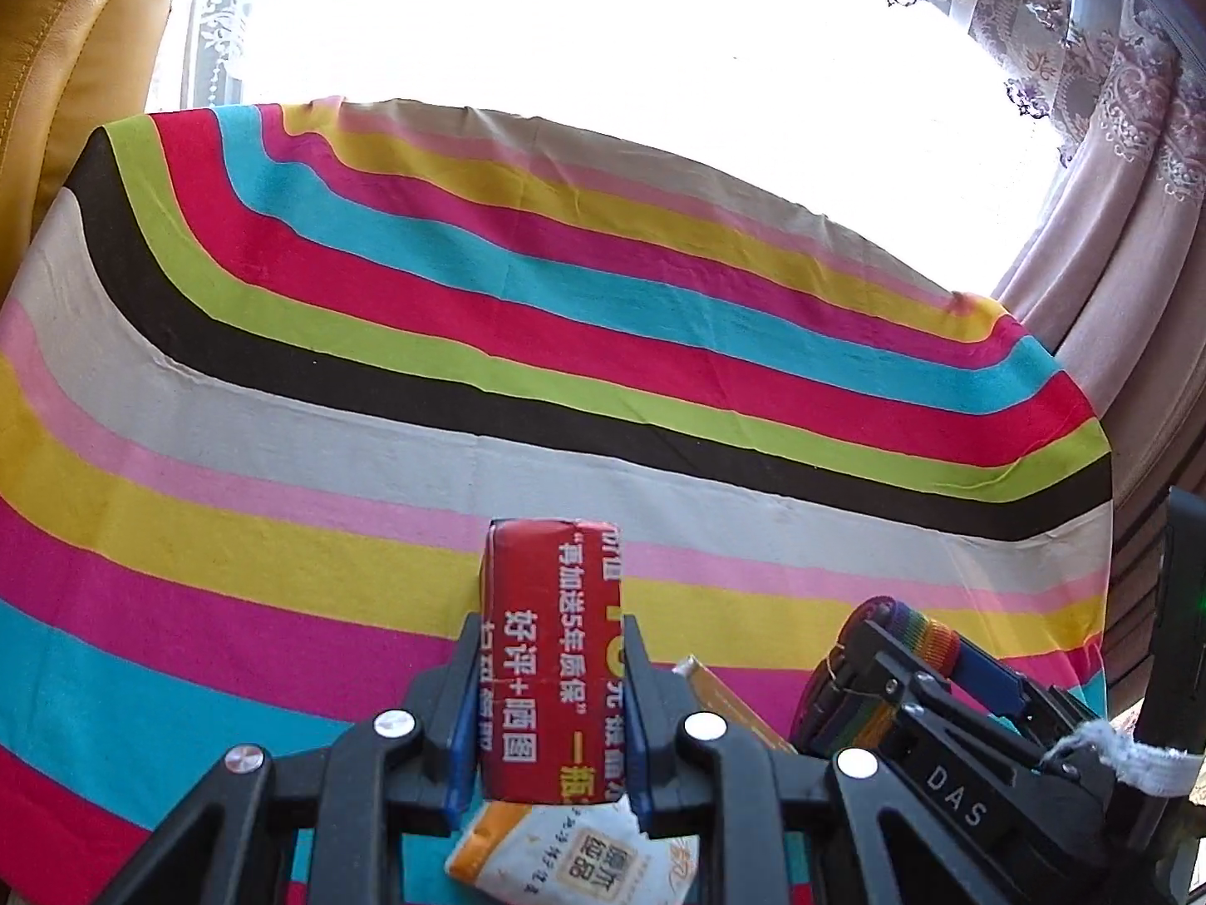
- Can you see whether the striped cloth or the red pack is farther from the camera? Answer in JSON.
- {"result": "striped cloth"}
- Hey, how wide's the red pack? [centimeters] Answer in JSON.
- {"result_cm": 2.6}
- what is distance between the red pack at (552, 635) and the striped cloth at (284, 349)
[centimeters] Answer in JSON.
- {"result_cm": 27.6}
